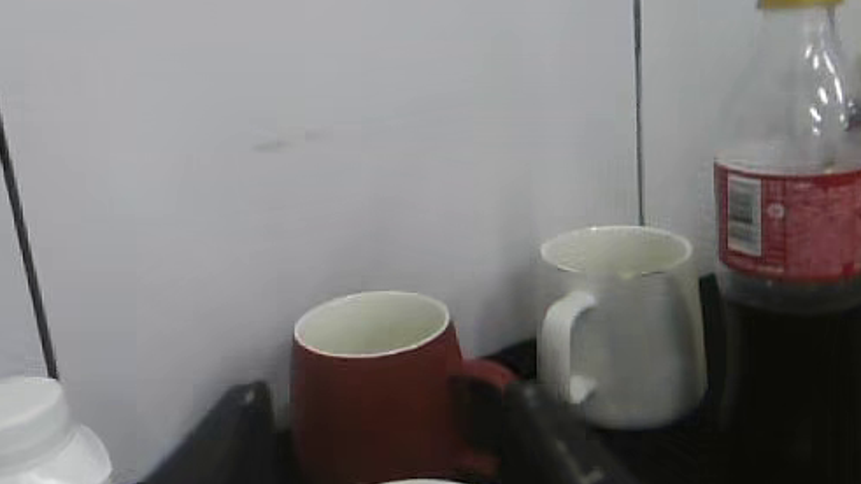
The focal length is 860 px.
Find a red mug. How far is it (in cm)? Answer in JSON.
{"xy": [379, 367], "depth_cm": 38.5}
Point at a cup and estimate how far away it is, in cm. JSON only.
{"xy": [619, 344], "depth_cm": 45.5}
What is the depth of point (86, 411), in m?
0.436
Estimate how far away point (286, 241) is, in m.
0.474
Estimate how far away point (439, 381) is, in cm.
39.9
